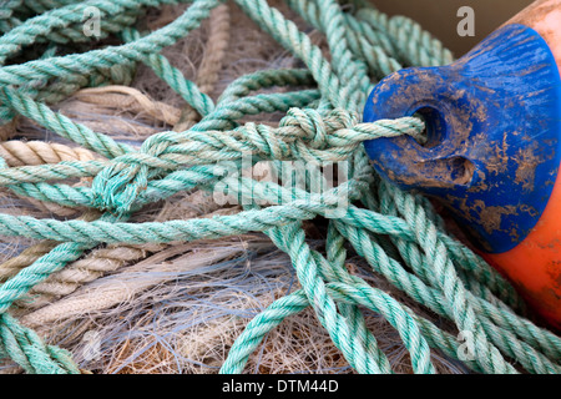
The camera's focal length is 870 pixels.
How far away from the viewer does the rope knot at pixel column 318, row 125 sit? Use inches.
Seen from the camera, the rope knot at pixel column 318, row 125 lies at a depth of 29.7 in.
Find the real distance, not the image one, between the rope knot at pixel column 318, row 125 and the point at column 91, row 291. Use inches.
The segment joining the rope knot at pixel column 318, row 125 and the point at column 91, row 291 has a length of 9.9 in.
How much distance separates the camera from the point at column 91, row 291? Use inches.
The point at column 91, row 291 sits 30.8 in from the camera.
